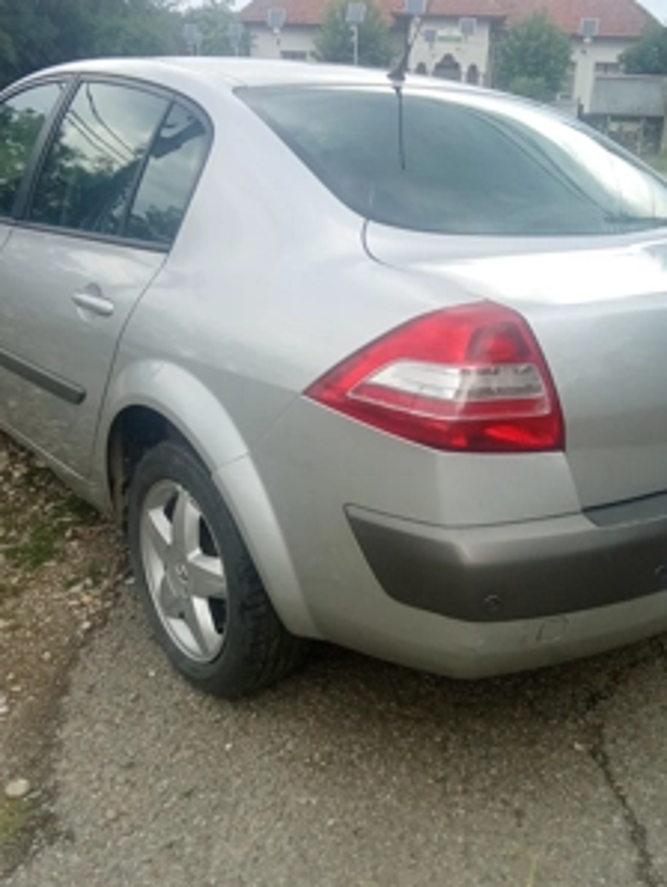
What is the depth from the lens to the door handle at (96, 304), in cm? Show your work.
Edge pixels: (72, 294), (114, 310)
Physical size across the line of sight ~ 10.7 cm
Apparent size = sqrt((114 - 72)**2 + (310 - 294)**2) = 45 px
Focal length ~ 960 px
Distance = focal length * physical size / apparent size = 960 * 10.7 / 45 = 228.3 cm
